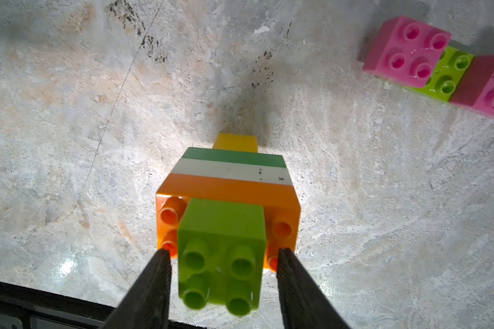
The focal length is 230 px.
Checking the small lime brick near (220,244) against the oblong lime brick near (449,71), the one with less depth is the small lime brick.
